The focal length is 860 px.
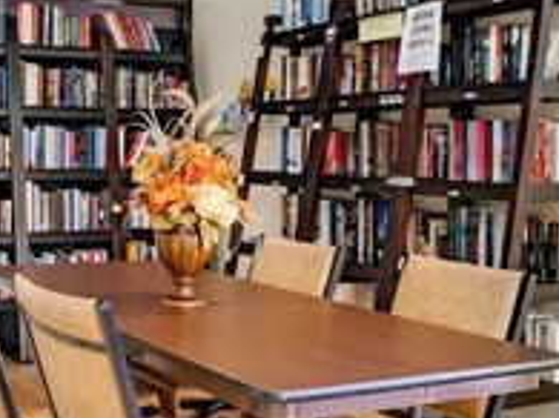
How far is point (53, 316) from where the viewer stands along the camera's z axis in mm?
1866

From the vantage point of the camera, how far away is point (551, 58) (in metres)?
3.49

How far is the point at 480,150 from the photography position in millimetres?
3577

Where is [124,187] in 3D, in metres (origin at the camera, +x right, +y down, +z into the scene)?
(-0.97, -0.13, 5.32)

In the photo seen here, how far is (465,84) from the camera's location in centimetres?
358

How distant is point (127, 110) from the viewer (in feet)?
17.7

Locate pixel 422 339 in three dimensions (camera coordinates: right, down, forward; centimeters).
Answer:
(33, 31, 228)

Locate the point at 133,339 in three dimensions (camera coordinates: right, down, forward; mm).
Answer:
(-366, 321, 2132)

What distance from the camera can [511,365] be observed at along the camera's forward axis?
2.03 meters

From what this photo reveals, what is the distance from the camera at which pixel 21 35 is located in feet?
16.2

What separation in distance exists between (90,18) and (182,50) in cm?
70

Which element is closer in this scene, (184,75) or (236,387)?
(236,387)

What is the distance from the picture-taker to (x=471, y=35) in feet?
11.9

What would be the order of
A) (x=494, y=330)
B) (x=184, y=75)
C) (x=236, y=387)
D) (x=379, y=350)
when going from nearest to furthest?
1. (x=236, y=387)
2. (x=379, y=350)
3. (x=494, y=330)
4. (x=184, y=75)

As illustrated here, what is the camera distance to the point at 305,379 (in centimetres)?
179

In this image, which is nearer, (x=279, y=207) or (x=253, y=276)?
(x=253, y=276)

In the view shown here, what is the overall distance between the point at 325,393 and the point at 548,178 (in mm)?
2016

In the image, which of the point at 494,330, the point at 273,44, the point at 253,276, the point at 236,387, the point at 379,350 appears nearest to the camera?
the point at 236,387

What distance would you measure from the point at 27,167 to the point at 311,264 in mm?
2463

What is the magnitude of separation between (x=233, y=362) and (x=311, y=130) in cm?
253

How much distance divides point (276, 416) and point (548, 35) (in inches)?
84.7

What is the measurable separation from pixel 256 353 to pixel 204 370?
19cm
